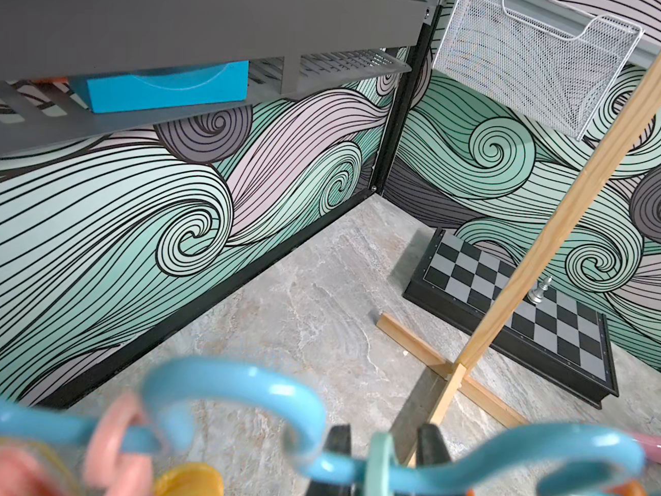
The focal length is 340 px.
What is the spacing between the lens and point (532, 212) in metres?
0.672

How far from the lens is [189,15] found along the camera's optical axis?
15.8cm

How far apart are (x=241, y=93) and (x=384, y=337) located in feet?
1.331

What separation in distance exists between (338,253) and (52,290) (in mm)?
388

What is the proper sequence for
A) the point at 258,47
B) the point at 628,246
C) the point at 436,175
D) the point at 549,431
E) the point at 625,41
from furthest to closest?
the point at 436,175, the point at 628,246, the point at 625,41, the point at 258,47, the point at 549,431

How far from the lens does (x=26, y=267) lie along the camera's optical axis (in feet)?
1.125

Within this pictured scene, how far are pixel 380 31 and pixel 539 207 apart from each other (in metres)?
0.558

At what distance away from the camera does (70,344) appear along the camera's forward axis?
415mm

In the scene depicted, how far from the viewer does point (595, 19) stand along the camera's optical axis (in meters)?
0.428

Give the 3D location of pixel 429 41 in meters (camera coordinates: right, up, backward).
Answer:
(0.197, 0.381, -0.648)

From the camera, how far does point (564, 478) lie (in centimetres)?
6.6

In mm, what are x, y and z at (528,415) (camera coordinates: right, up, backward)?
(294, -231, -469)

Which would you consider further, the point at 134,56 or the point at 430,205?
the point at 430,205

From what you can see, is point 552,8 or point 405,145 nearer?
point 552,8

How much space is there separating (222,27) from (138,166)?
0.249 metres

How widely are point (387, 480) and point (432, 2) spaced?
2.331 ft

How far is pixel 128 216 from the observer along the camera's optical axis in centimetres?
39.7

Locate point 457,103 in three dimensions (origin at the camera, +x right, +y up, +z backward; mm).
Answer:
(265, 280, -676)

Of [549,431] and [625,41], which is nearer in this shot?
[549,431]

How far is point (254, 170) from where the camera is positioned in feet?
1.685

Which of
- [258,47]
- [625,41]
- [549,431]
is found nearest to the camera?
[549,431]

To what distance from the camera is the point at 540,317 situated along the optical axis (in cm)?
55.6

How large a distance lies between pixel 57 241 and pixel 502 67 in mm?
622
